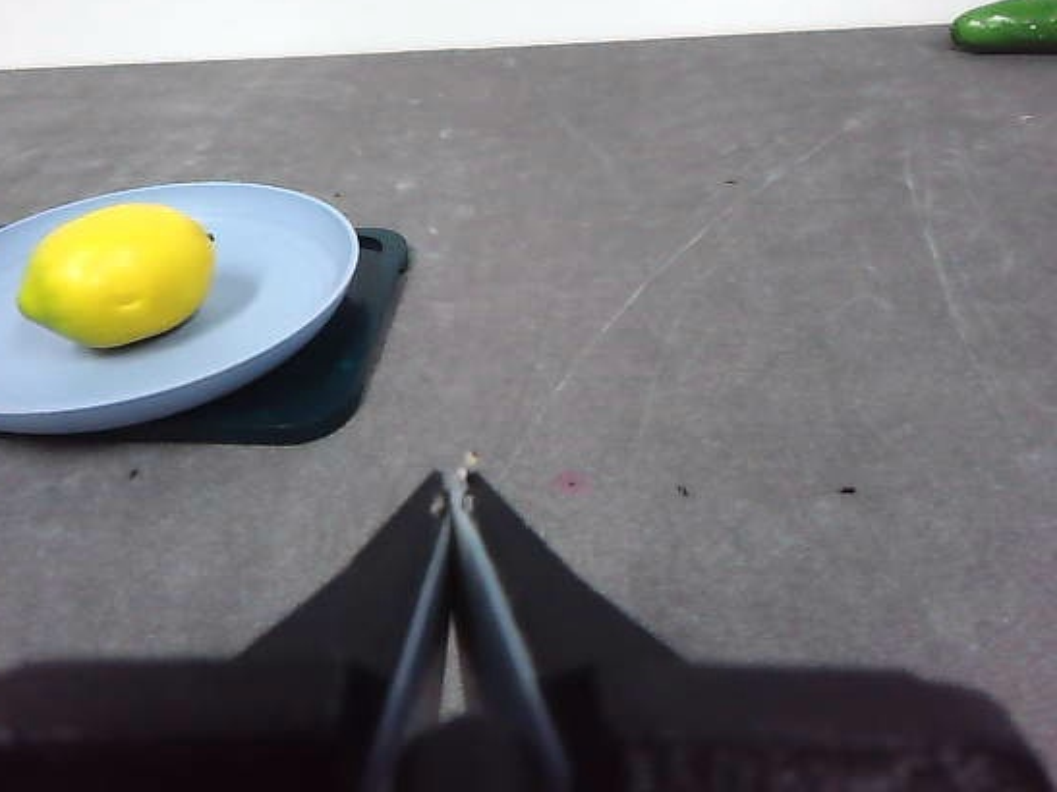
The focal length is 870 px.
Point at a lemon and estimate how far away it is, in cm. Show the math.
Location: (118, 275)
Opposite edges: (115, 205), (115, 346)
Size in pixels = 346 - 205 = 141 px
True size ~ 5.8 cm
Depth = focal length * true size / size in pixels = 870 * 5.8 / 141 = 35.8 cm
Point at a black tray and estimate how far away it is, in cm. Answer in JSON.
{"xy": [308, 396], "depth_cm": 34.2}
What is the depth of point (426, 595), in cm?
9.5
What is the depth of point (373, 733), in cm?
7.0
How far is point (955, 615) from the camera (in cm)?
24.6
